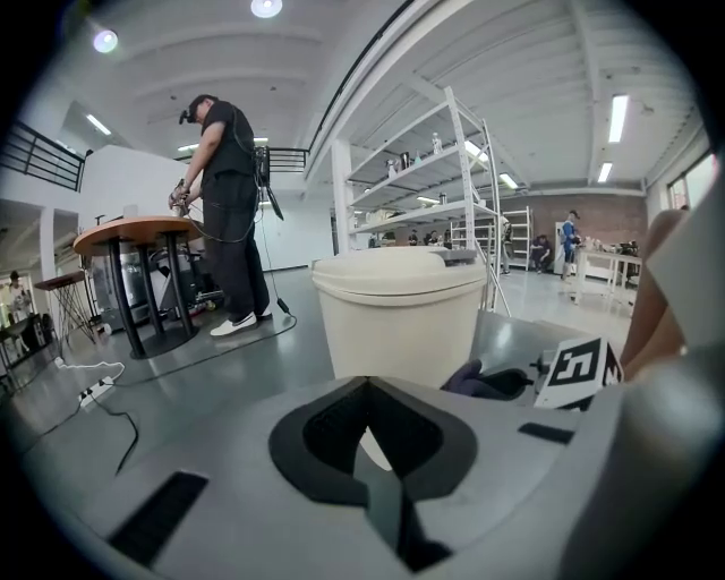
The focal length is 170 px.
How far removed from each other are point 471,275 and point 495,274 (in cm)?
164.6

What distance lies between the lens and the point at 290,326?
1.014 metres

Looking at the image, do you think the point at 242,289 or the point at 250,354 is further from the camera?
the point at 242,289

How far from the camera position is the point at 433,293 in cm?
14.7

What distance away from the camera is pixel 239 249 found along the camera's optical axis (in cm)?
84.3

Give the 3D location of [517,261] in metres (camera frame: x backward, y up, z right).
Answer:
(-4.353, 0.977, 4.861)

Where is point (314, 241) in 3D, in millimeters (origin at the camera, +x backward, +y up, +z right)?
(-5650, 1722, -1733)

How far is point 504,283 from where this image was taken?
291.8 centimetres

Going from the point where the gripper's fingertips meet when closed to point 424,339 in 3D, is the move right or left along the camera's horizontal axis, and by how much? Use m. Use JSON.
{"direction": "right", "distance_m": 0.052}

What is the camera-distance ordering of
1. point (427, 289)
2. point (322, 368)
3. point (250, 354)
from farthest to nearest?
point (250, 354), point (322, 368), point (427, 289)

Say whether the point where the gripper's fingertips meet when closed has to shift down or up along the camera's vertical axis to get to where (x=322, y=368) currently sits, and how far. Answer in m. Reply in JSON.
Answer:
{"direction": "down", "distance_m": 0.246}

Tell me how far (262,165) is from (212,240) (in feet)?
1.750

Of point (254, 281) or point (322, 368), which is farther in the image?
point (254, 281)

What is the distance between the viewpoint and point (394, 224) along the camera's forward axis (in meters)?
1.924

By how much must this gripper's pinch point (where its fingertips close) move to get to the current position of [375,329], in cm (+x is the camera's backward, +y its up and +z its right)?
(-5.8, 1.6, 0.3)

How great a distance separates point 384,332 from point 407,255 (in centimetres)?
7.8

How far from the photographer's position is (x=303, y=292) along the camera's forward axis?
1.908m

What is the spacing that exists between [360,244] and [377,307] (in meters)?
7.083

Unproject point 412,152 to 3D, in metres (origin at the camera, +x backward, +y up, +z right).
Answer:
(-1.614, 1.610, 0.556)

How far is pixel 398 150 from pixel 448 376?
7.176ft

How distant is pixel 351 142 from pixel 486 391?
3.860 metres

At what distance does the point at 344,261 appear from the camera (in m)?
0.193

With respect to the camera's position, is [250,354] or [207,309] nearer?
[250,354]

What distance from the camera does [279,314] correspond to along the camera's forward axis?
124.4 cm

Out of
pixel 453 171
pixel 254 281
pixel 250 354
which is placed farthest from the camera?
pixel 453 171

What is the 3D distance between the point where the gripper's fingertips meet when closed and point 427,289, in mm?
80

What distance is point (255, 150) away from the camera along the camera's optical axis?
0.738m
